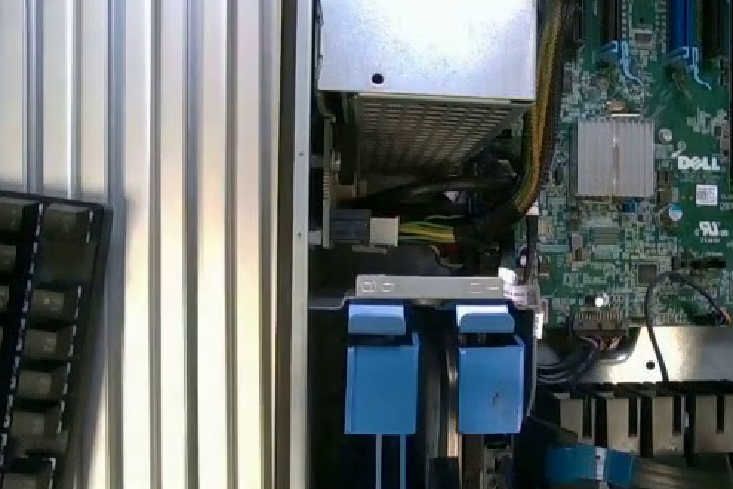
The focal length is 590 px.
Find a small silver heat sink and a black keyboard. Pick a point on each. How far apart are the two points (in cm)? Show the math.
Small silver heat sink: at (616, 159), depth: about 31.1 cm
Black keyboard: at (21, 394), depth: about 26.8 cm
Offset in the image plane: about 31.1 cm
Depth offset = 31.1 - 26.8 = 4.3 cm
Distance = sqrt(offset in the image plane^2 + depth offset^2) = sqrt(31.1^2 + 4.3^2) = 31.4 cm
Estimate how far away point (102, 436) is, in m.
0.307
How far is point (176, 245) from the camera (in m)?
0.312
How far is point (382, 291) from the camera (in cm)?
17.0
